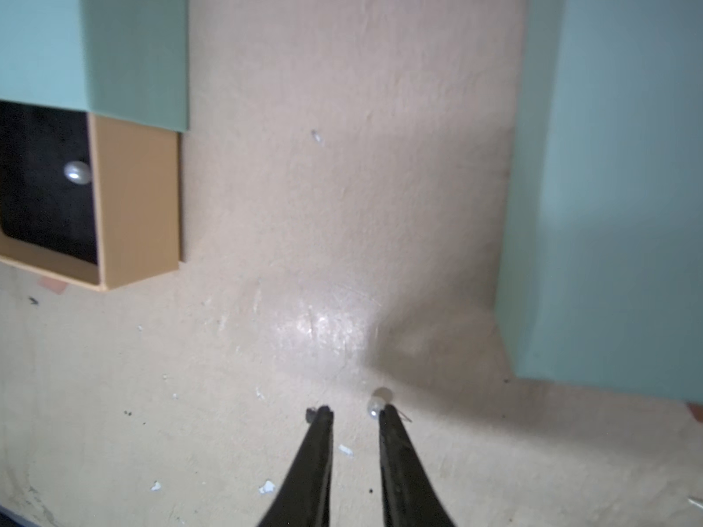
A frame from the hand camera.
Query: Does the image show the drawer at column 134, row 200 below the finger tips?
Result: No.
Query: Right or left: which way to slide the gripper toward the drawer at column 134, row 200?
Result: Left, that's it.
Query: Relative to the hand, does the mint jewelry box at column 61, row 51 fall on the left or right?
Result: The answer is left.
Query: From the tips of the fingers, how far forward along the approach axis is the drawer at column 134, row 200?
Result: 4.2 centimetres forward.
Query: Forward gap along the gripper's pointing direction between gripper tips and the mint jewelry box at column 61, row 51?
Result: Something like 3.9 centimetres.
